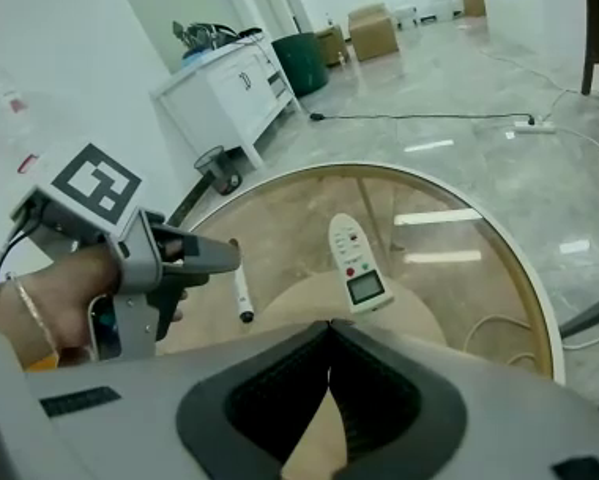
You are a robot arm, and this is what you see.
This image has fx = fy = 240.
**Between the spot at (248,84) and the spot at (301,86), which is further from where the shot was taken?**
The spot at (301,86)

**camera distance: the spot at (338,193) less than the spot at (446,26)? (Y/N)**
Y

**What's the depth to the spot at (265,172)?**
About 1.51 meters

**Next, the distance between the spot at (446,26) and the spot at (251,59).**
About 3.62 meters

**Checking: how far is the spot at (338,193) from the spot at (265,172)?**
About 1.17 meters

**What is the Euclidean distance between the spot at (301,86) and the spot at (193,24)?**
About 1.29 meters

